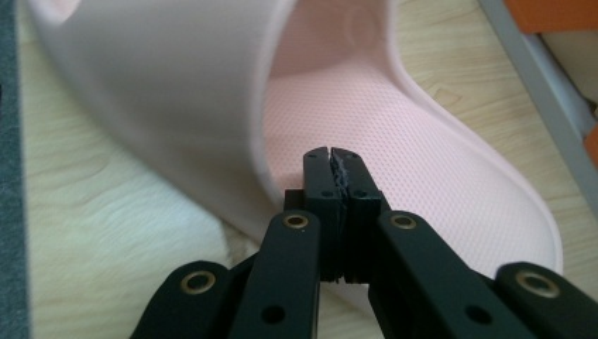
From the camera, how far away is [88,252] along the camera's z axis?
117mm

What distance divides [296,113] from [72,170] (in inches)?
3.83

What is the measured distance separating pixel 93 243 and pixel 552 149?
0.24m

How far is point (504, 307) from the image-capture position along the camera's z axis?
0.05m

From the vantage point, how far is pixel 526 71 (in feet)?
0.60

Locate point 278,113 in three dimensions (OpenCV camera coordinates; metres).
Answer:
(-0.010, -0.026, 0.143)

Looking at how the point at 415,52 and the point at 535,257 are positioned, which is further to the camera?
the point at 415,52

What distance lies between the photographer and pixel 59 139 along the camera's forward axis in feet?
0.41

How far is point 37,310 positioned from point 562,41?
10.84 inches

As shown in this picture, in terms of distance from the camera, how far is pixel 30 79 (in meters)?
0.13

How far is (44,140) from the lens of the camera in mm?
125

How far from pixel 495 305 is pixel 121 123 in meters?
0.13

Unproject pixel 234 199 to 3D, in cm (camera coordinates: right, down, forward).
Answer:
(-2.4, 1.1, 11.5)

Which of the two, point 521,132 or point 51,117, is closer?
point 51,117

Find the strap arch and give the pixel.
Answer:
[175, 92]

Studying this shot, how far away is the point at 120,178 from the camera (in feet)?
0.41

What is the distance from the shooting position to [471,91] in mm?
176

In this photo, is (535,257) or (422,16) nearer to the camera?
(535,257)
